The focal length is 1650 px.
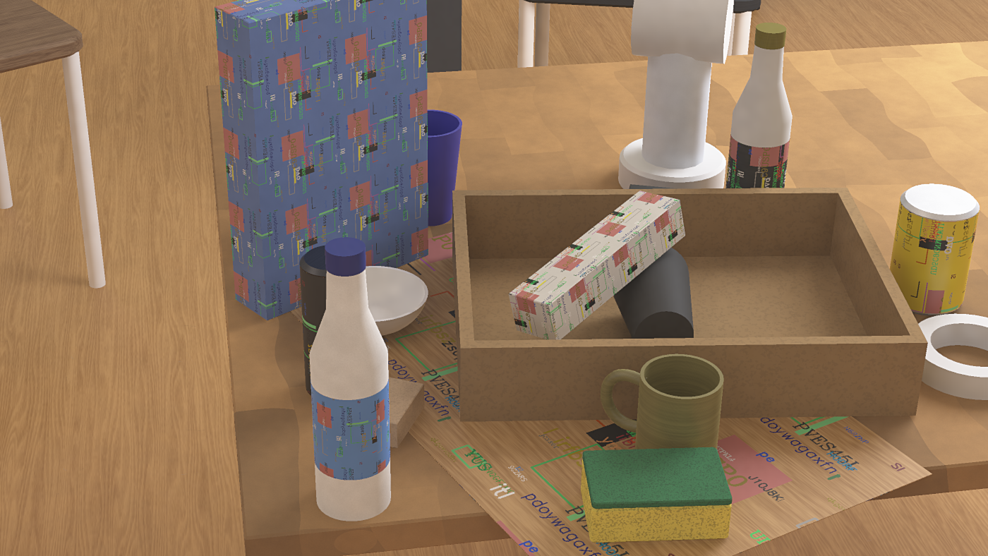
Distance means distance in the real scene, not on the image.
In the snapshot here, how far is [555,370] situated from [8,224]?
1.925 m

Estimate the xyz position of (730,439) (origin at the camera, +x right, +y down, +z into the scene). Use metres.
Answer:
(0.203, 0.139, 1.416)

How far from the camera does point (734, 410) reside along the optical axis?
1.441 m

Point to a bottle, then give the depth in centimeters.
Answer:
(350, 394), 125.3 centimeters

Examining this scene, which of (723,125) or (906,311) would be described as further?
(723,125)

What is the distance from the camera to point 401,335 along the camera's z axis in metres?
1.558

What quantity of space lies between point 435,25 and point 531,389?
5.288ft

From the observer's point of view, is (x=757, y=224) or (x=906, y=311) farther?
(x=757, y=224)

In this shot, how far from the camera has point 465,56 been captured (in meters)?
3.838

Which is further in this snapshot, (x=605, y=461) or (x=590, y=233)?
(x=590, y=233)

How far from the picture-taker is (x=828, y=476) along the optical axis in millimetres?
1372

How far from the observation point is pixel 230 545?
2.263 m

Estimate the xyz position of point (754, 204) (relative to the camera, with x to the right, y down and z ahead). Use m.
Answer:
(0.263, -0.074, 1.668)

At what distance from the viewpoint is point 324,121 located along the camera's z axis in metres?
1.531

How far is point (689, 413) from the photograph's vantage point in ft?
4.359

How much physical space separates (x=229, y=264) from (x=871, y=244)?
2.082 ft

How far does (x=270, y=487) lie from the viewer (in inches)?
53.12

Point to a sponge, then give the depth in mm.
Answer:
(655, 494), 1281 mm

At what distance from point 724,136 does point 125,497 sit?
100.9cm
